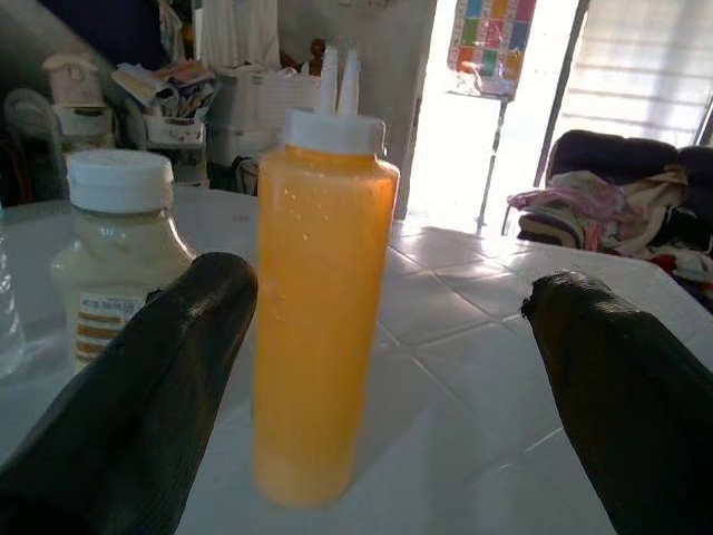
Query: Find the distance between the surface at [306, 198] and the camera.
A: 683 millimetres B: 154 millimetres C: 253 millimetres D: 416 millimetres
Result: B
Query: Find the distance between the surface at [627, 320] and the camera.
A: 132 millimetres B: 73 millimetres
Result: B
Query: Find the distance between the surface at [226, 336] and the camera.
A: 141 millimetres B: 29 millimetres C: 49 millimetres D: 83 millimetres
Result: D
